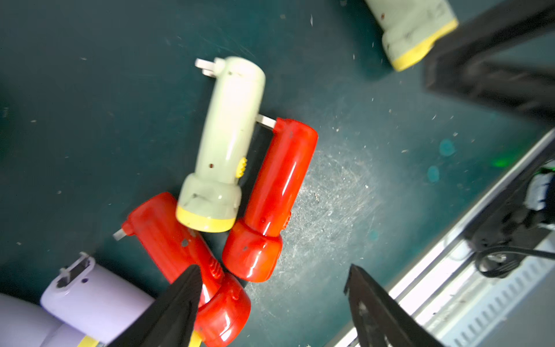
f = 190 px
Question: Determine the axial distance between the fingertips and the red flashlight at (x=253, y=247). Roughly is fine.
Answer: 0.04 metres

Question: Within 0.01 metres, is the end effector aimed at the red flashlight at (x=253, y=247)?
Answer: no

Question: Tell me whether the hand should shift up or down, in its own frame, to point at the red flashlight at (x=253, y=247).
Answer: down

